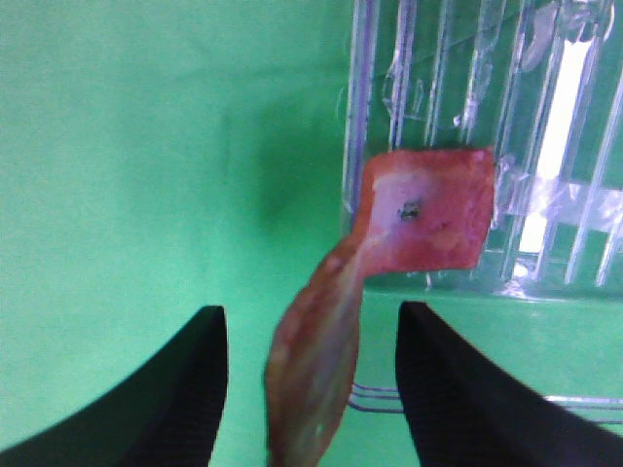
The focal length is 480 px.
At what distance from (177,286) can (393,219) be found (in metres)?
0.082

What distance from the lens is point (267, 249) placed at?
0.169 metres

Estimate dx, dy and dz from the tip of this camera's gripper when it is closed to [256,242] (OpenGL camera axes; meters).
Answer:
(-0.019, 0.021, -0.048)

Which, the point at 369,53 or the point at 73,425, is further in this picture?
the point at 369,53

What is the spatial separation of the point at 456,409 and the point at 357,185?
8.9 cm

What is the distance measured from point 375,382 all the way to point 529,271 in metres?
0.073

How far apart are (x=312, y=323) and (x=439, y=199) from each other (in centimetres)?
8.4

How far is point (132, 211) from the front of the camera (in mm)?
165

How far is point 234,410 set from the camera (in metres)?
0.199

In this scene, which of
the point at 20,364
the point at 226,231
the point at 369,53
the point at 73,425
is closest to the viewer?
the point at 73,425

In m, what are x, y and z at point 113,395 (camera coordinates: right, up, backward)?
(-0.032, -0.030, -0.079)

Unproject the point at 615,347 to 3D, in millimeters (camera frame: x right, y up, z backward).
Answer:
(115, -51, -182)

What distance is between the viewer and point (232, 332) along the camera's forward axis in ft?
0.602

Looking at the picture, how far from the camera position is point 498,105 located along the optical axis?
5.82 inches

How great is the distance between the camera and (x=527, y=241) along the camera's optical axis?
16.5cm

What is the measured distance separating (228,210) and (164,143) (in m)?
0.030

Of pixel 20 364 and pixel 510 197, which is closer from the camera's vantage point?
pixel 510 197

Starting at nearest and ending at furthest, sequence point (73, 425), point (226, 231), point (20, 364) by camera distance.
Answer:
1. point (73, 425)
2. point (226, 231)
3. point (20, 364)

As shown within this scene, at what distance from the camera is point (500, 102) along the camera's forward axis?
0.147 metres

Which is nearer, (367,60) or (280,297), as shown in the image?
(367,60)

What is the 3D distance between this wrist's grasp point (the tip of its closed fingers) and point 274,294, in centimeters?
5.7

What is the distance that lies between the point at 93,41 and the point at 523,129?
0.437 ft

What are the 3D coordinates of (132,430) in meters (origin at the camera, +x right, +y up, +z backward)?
(-0.025, -0.031, -0.068)

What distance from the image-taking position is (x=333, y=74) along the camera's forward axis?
0.146 meters

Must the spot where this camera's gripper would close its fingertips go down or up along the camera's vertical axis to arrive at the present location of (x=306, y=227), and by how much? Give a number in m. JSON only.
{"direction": "up", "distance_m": 0.026}

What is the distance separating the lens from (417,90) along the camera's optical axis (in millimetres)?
146

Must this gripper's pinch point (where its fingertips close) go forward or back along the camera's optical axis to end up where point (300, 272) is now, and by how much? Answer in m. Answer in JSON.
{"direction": "forward", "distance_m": 0.052}
